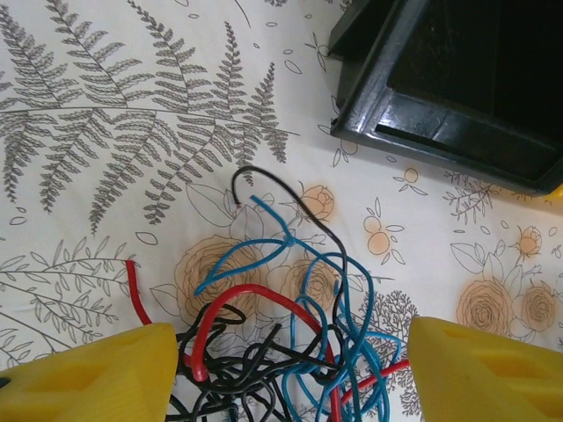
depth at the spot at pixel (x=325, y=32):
18 cm
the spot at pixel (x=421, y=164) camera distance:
19 cm
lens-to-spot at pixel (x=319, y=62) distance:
17 cm
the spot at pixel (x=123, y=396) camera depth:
7 cm
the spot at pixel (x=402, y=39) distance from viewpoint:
12 cm
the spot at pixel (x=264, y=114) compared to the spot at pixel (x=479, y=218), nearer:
The spot at pixel (x=264, y=114)
